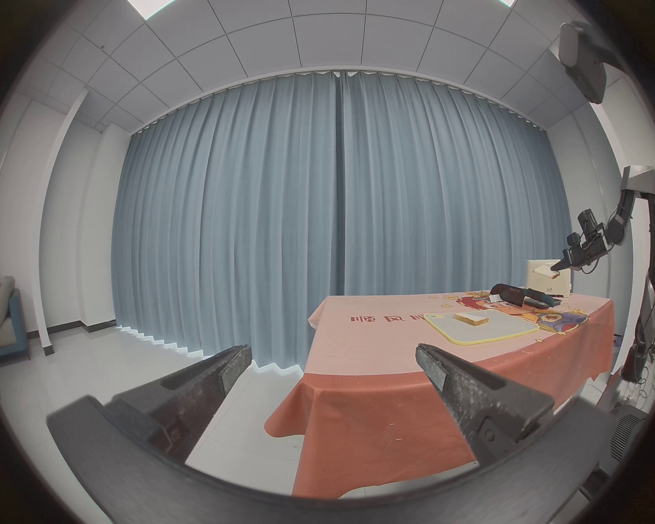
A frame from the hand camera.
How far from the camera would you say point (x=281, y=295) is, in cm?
about 130.4 centimeters

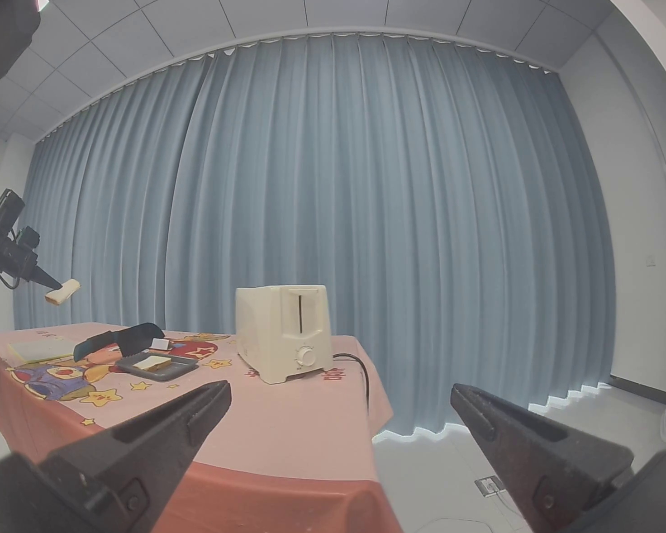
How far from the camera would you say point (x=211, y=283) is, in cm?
about 130.5 centimeters

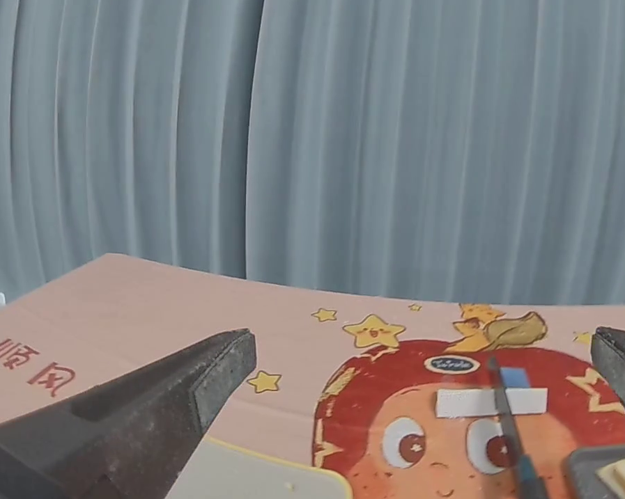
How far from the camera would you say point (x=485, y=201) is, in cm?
about 96.6 centimeters

